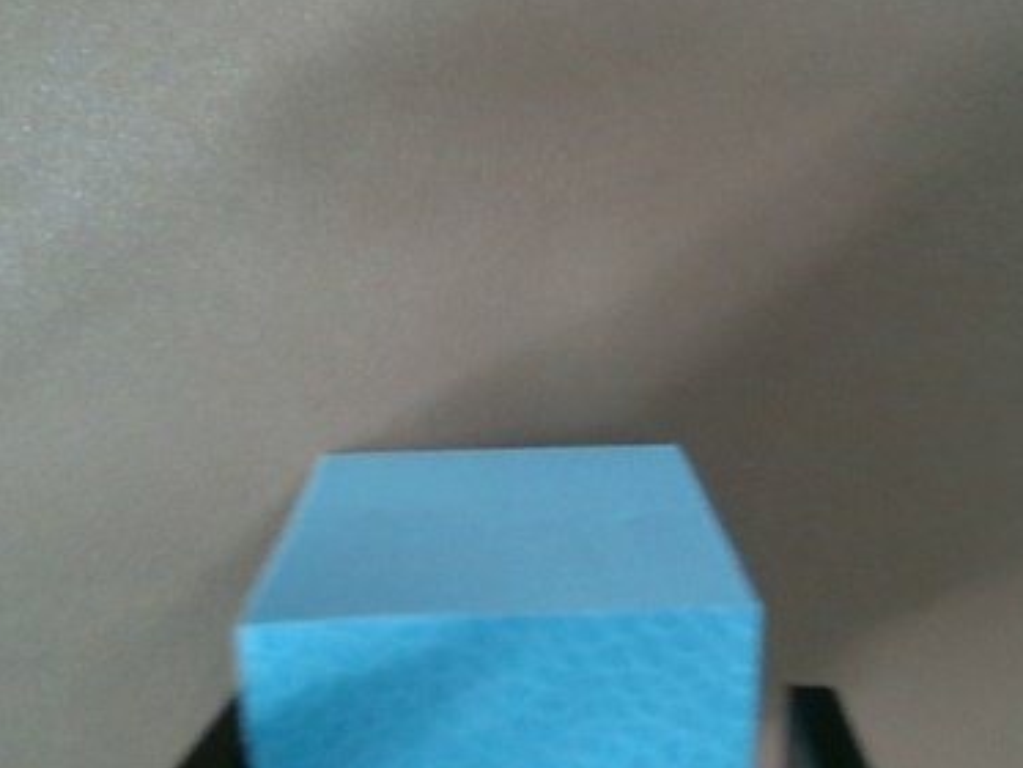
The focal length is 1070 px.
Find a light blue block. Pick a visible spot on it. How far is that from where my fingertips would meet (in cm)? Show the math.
Where the fingertips would meet: at (548, 725), depth ≈ 16.4 cm
Light blue block: at (497, 643), depth ≈ 11.9 cm
Forward = object depth - fingertip depth = 11.9 - 16.4 = -4.5 cm
Right of the fingertips ≈ -0.3 cm
Down from the fingertips ≈ -2.6 cm
Total distance = √(forward² + right² + down²) = √((-4.5)² + (-0.3)² + (-2.6)²) = 5.2 cm
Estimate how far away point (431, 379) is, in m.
0.173
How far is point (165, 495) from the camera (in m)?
0.174
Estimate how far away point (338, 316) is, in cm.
17.0
